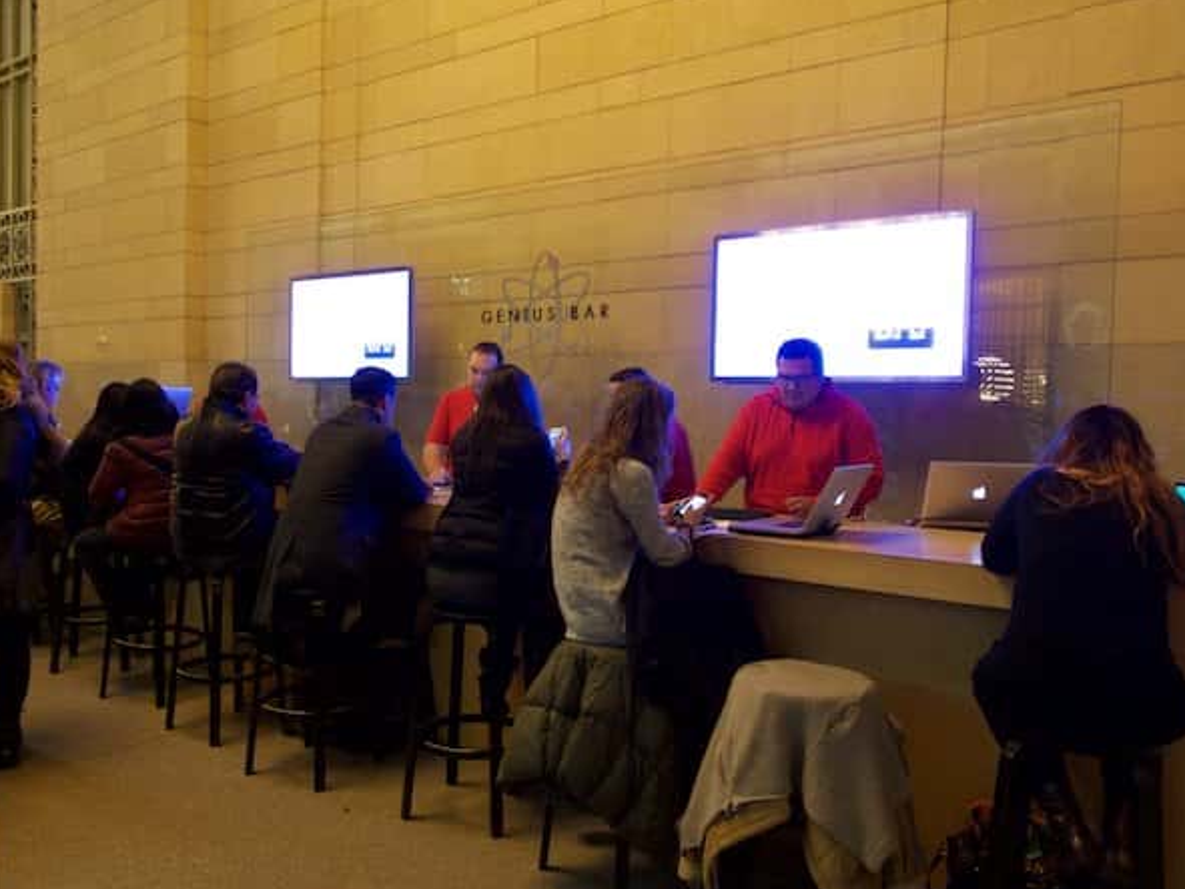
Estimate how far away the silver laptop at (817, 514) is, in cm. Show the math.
Endpoints: (737, 532), (870, 464)
Real size ≈ 41.6 cm
Size in the image = √((870 − 737)² + (532 − 464)²) = 149 px
Focal length ≈ 1040 px
Depth = focal length × real size ÷ size in the image = 1040 × 41.6 ÷ 149 = 290.4 cm
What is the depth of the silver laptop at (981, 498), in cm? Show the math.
Endpoints: (928, 466), (1033, 468)
Real size ≈ 31.0 cm
Size in the image = √((1033 − 928)² + (468 − 466)²) = 105 px
Depth = focal length × real size ÷ size in the image = 1040 × 31.0 ÷ 105 = 307.0 cm
